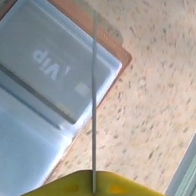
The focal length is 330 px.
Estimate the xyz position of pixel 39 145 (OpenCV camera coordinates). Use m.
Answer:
(-0.042, 0.034, 0.239)

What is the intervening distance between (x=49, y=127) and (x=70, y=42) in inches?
2.59

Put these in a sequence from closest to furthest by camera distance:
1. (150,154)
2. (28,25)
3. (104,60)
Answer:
1. (28,25)
2. (104,60)
3. (150,154)

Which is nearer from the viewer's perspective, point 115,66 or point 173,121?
point 115,66

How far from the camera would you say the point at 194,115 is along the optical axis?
0.306 m

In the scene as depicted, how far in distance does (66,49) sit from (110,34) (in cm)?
4.6

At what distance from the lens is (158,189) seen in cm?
29.2

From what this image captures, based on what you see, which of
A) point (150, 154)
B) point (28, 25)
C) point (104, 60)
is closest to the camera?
point (28, 25)

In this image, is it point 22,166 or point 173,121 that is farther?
point 173,121

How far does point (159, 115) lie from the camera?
291mm

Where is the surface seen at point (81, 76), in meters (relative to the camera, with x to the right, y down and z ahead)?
(-0.013, -0.017, 0.249)

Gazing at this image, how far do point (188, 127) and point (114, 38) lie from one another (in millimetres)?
108

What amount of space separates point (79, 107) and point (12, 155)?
5.9 centimetres

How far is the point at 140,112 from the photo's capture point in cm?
28.3

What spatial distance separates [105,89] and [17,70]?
6.9cm

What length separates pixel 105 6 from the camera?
26.7 centimetres

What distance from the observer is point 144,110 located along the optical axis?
0.284 meters

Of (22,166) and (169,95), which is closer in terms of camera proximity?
(22,166)

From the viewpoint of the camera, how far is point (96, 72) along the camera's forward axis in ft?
0.833

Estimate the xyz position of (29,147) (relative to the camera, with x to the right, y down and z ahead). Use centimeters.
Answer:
(-5.0, 3.5, 23.6)

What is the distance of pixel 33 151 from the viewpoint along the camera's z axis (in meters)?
0.237

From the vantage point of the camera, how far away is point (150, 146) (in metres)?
0.288

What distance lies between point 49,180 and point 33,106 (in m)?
0.058
